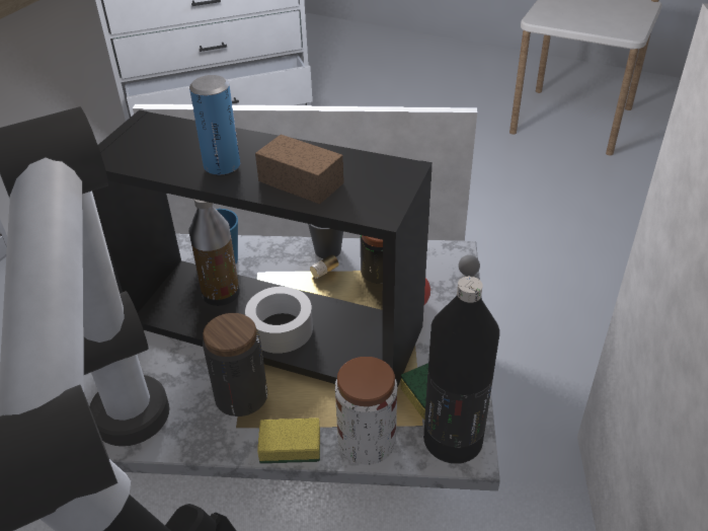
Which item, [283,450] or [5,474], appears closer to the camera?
[5,474]

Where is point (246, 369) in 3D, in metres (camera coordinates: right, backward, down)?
(-0.157, -1.071, 0.151)

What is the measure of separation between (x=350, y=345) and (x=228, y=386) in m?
0.23

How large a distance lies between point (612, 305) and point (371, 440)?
1.40 meters

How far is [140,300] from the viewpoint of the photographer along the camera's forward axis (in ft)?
4.23

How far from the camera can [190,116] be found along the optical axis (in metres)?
1.64

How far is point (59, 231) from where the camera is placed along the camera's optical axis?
2.238 feet

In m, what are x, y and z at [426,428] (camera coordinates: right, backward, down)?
(0.105, -1.065, 0.234)

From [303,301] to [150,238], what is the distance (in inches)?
11.57

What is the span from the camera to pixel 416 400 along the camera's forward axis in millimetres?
1126

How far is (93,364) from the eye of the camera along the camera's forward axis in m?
0.99

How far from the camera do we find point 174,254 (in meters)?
1.37

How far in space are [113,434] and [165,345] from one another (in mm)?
211

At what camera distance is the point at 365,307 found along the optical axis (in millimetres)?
1291

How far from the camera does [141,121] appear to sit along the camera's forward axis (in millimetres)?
1164

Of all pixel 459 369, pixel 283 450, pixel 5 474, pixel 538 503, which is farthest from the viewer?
pixel 538 503

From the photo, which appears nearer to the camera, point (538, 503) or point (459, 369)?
point (459, 369)

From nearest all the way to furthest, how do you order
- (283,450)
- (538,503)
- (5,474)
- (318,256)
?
(5,474) < (283,450) < (318,256) < (538,503)

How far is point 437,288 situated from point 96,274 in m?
0.66

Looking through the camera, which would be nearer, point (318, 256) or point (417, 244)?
point (417, 244)

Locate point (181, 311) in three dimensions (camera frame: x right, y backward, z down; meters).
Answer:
(-0.304, -1.292, 0.081)

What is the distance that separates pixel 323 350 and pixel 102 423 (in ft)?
1.18

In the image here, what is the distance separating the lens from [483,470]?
106.1cm
